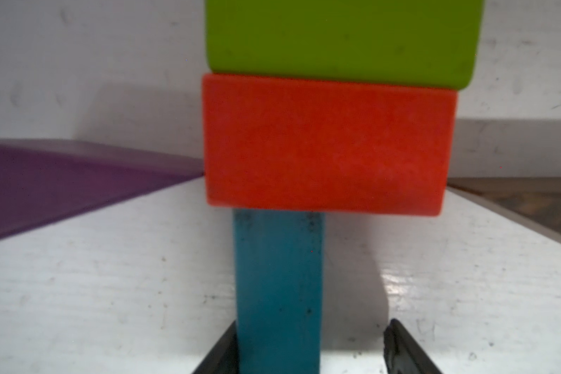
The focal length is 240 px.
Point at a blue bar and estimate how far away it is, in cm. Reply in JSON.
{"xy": [277, 288], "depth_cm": 7.8}
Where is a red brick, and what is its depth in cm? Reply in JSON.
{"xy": [325, 146], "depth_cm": 5.6}
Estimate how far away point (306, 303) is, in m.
0.079
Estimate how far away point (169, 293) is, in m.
0.094
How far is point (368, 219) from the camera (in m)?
0.090
